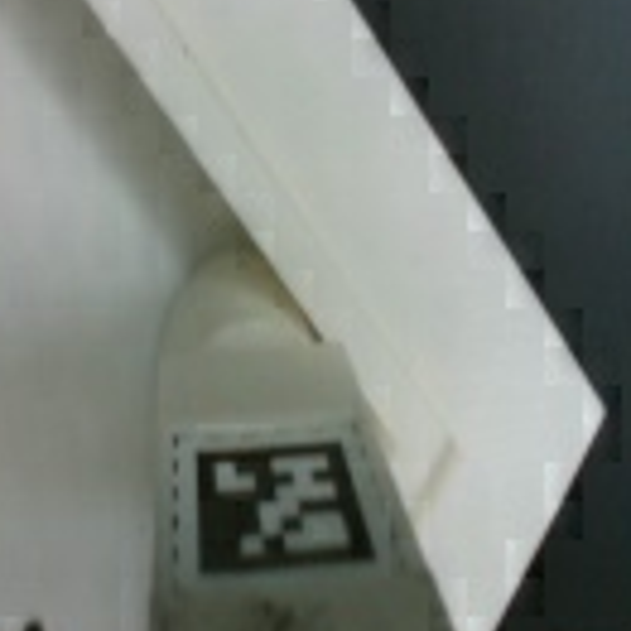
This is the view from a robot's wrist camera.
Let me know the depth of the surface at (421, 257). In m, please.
0.135

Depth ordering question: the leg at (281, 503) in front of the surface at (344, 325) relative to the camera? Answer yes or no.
yes

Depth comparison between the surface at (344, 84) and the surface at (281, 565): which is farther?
surface at (344, 84)

